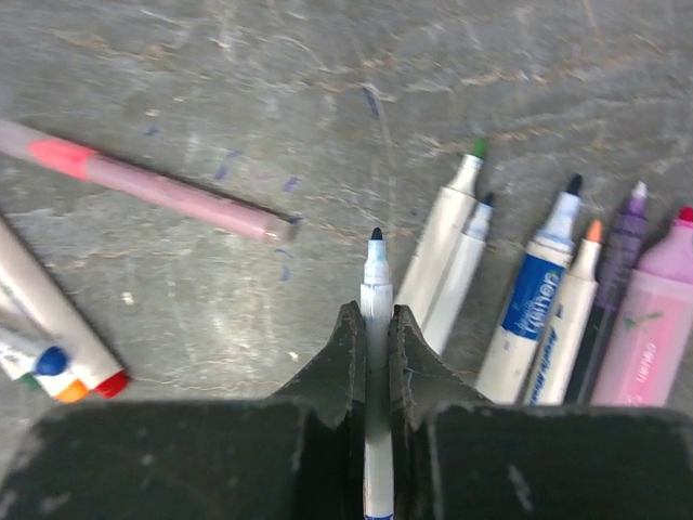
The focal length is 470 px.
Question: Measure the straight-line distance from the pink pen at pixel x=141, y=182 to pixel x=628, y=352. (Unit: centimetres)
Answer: approximately 18.7 cm

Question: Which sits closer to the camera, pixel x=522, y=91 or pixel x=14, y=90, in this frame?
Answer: pixel x=522, y=91

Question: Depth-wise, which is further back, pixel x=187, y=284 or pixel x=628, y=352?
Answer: pixel x=187, y=284

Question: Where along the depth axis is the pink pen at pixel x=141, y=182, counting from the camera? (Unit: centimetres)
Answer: approximately 18.4 cm

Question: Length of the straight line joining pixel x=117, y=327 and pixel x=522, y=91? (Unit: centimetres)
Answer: approximately 18.4 cm

